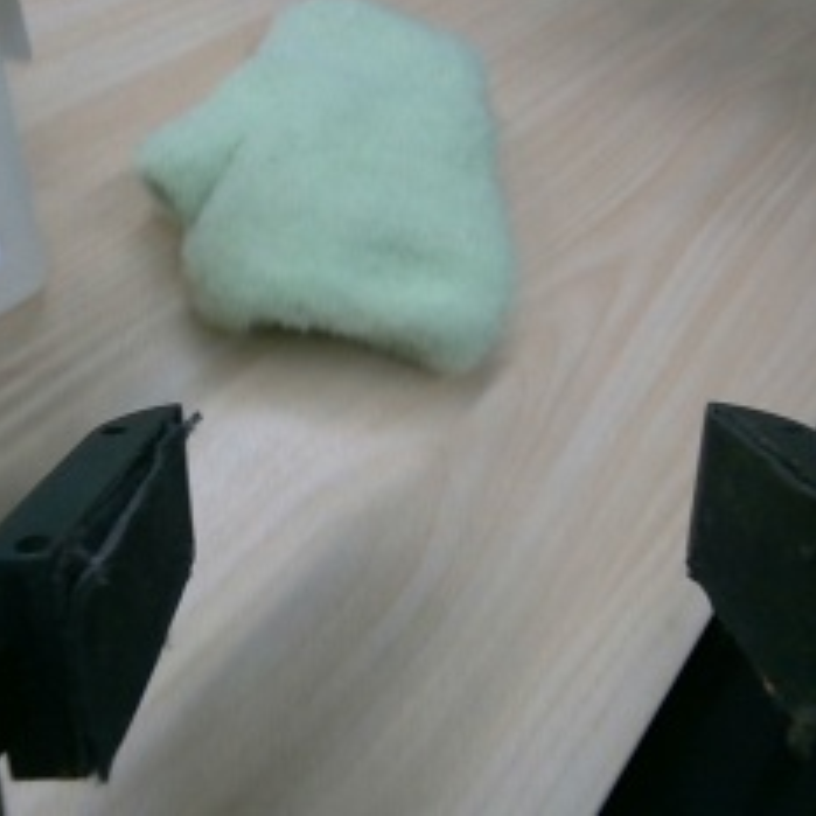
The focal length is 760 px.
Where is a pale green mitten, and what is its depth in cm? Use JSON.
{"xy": [327, 173], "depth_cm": 16.1}
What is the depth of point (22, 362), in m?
0.151
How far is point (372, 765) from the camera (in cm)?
12.6
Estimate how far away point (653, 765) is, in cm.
17.4
